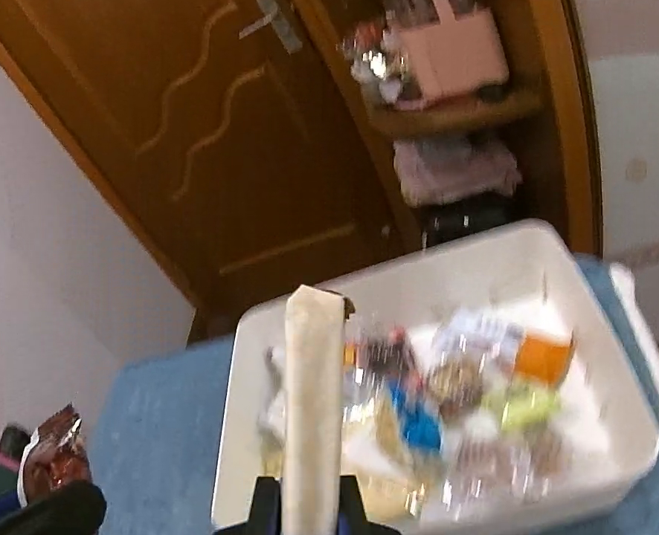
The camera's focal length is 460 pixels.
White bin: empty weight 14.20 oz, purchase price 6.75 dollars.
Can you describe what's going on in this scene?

A gripper holds a long, pale object upright in front of a white bin containing various small packets and colourful items. The bin rests on a blue surface, with a brown wooden door and shelves holding pink items behind it. The picture is tilted and somewhat blurry.

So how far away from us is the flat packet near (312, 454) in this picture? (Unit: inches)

~3.6 in

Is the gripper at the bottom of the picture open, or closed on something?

It looks closed around a long, pale, upright object.

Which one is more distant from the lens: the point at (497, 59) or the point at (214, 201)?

the point at (214, 201)

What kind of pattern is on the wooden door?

Wavy, curved raised lines

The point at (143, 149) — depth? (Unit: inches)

~52.2 in

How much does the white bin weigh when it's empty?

The white bin weighs 14.20 oz when empty.

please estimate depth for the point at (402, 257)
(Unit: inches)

~62.1 in

